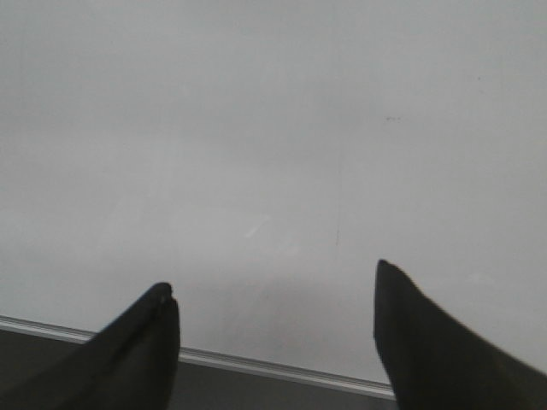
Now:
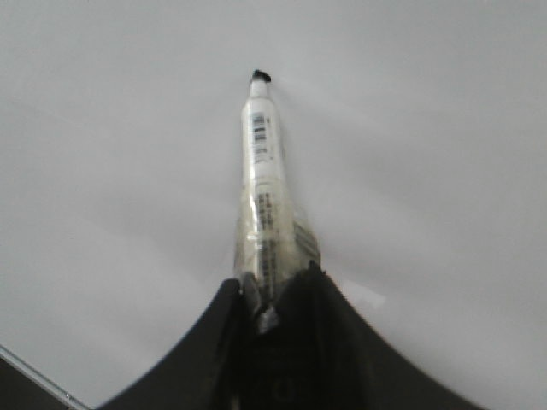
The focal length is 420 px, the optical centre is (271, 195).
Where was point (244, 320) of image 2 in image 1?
on the gripper
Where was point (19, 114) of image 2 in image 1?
out of view
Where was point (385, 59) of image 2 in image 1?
out of view
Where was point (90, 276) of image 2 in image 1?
out of view
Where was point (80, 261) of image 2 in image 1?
out of view
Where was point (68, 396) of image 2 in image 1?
out of view
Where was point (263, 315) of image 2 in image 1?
on the gripper
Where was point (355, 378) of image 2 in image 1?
on the gripper
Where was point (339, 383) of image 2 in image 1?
on the gripper
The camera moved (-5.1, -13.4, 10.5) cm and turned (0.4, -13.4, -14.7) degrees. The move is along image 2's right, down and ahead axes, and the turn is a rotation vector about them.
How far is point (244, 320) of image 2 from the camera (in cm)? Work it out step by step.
Match in image 1: it moves with the camera, so can't triangulate
Estimated depth: about 8.9 cm
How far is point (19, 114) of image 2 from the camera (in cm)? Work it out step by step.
Match in image 1: out of view, so can't triangulate
Estimated depth: about 26.4 cm
